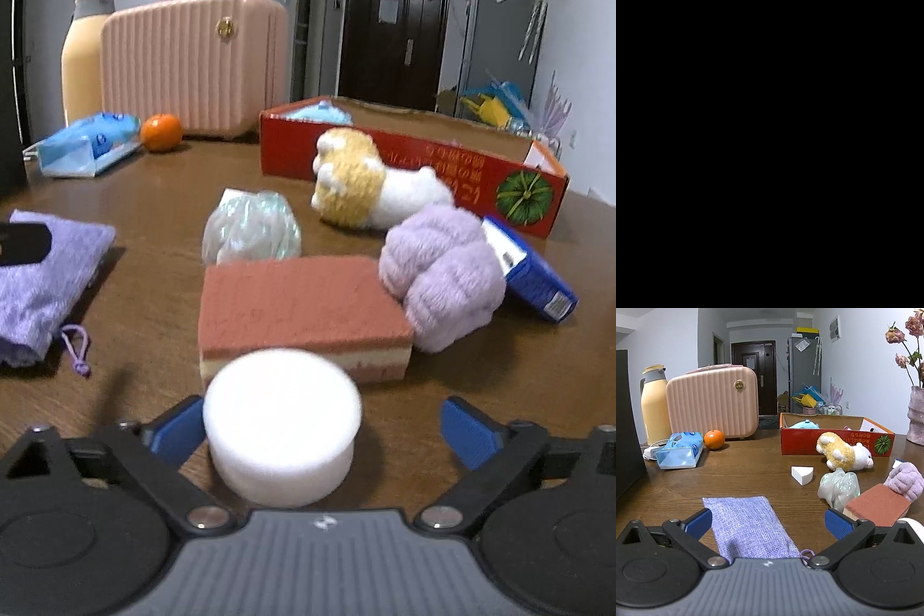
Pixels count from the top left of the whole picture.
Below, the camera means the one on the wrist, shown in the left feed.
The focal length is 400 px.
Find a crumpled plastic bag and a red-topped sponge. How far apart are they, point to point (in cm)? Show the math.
Crumpled plastic bag: pixel (251, 234), depth ≈ 22.6 cm
Red-topped sponge: pixel (300, 308), depth ≈ 18.5 cm
Difference across the image ≈ 5.3 cm
Depth difference = 22.6 - 18.5 = 4.1 cm
Straight-line distance = sqrt(difference across the image^2 + depth difference^2) = sqrt(5.3^2 + 4.1^2) = 6.7 cm
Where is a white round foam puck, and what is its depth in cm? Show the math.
Position in the image: (281, 426)
Edge pixels: (204, 424), (358, 432)
Size in pixels = sqrt((358 - 204)^2 + (432 - 424)^2) = 154 px
Physical size ≈ 4.8 cm
Distance = focal length * physical size / size in pixels = 400 * 4.8 / 154 = 12.5 cm
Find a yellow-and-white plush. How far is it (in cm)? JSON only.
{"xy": [369, 186], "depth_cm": 29.5}
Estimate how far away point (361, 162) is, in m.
0.301
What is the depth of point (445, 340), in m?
0.181
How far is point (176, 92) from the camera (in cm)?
51.0
